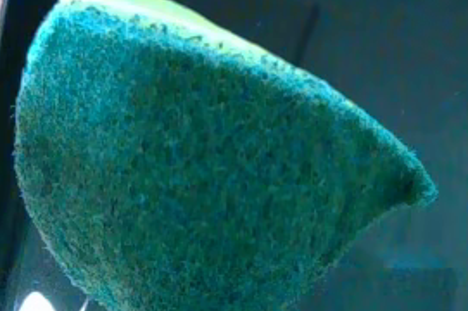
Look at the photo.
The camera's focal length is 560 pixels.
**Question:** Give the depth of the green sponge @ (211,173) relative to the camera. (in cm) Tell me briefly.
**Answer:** The range from the camera to the green sponge @ (211,173) is 7.3 cm.

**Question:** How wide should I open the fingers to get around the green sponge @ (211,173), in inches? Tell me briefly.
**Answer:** The width across the green sponge @ (211,173) works out to 2.0 in.

